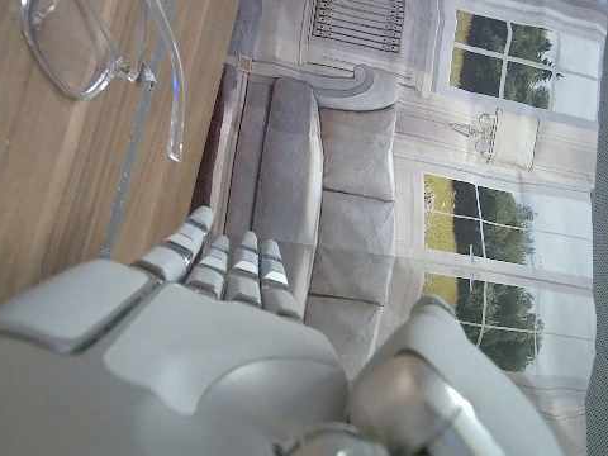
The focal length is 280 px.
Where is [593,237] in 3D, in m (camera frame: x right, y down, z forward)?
(0.655, 0.021, 0.655)

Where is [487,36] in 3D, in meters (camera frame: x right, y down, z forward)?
(0.410, -0.398, 0.657)

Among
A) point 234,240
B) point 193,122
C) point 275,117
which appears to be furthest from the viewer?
point 275,117

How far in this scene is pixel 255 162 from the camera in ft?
1.794

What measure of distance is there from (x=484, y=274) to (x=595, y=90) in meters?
0.515

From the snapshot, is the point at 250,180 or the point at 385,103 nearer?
the point at 250,180

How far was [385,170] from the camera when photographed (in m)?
0.592

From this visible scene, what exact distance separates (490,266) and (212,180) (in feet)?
1.892

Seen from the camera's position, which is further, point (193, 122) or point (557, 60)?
point (557, 60)

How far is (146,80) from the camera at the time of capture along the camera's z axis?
0.840ft

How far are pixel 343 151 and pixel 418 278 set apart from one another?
0.276 metres

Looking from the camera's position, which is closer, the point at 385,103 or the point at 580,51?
the point at 385,103

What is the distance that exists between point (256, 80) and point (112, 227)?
0.437m

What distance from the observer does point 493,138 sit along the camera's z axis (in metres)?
0.658

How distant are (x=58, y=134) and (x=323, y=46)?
563 mm

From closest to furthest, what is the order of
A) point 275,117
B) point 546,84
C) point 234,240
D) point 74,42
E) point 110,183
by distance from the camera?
point 74,42 < point 110,183 < point 234,240 < point 275,117 < point 546,84

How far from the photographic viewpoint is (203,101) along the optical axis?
1.565 ft

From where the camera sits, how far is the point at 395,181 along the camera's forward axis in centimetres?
59.0

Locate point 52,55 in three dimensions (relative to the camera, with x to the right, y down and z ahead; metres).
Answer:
(-0.132, -0.084, 0.147)

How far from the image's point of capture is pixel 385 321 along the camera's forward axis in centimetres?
56.5

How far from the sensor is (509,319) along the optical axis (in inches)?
22.52

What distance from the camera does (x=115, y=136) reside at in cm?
22.6

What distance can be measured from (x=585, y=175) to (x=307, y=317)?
730 millimetres
